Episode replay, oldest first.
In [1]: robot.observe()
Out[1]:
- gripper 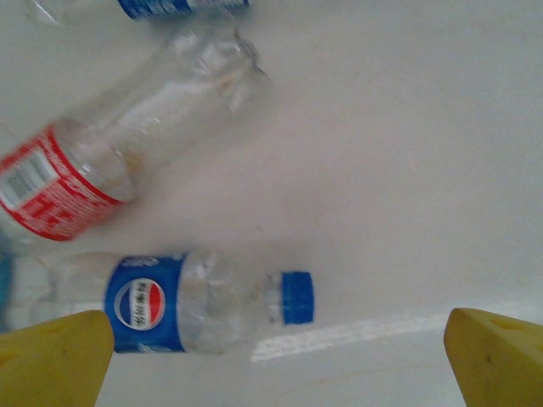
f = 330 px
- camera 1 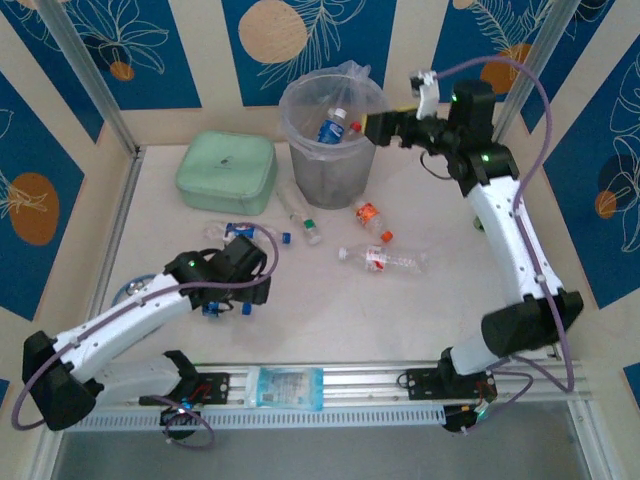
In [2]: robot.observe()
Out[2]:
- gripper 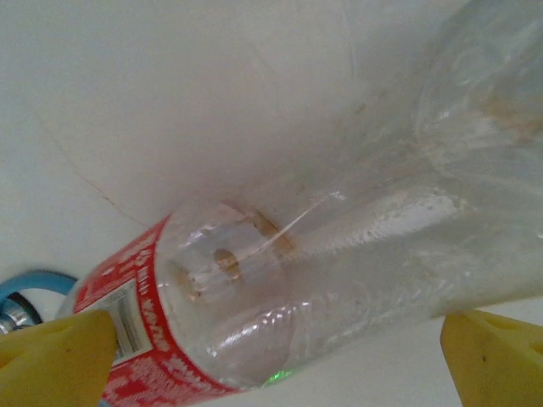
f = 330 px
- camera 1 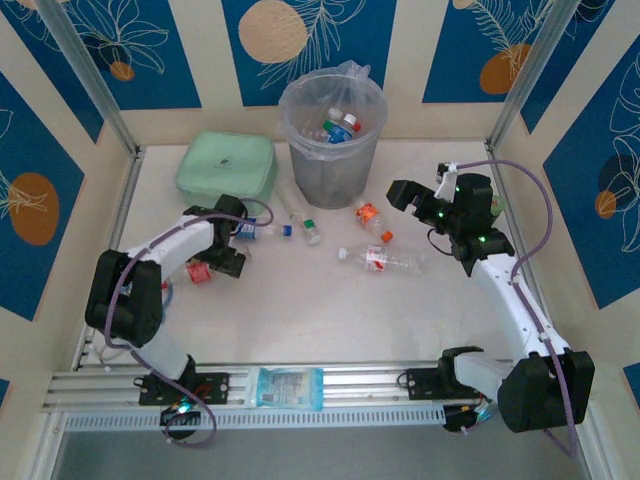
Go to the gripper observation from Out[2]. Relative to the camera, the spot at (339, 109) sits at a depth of 11.0 centimetres.
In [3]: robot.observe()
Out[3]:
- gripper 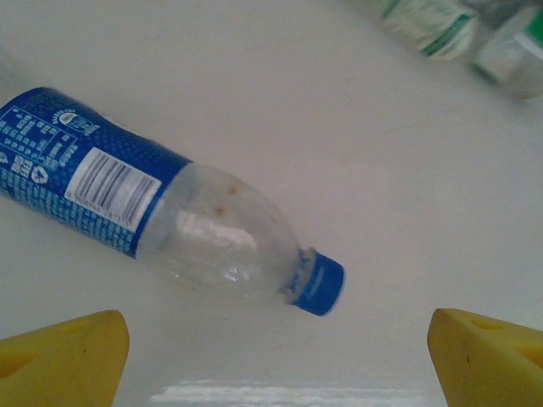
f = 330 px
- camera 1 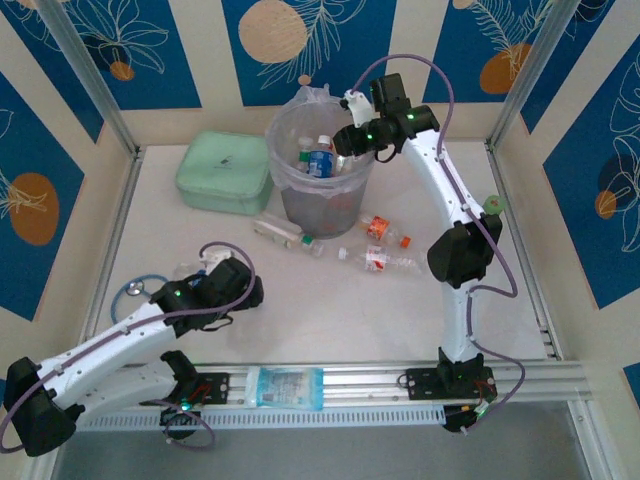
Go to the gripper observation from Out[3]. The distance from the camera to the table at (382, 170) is 21.9 centimetres.
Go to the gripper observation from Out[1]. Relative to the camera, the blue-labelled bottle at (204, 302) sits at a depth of 17.9 centimetres.
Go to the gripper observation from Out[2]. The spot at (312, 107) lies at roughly 11.2 centimetres from the camera.
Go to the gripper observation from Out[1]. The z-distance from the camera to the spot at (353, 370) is 22.3 centimetres.
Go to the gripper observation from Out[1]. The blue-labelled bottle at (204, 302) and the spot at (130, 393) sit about 12.0 centimetres from each other.
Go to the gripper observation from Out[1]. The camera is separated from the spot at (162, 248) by 23.4 centimetres.
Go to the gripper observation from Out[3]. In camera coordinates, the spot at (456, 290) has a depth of 21.6 centimetres.
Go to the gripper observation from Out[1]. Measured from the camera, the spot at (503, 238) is 21.6 centimetres away.
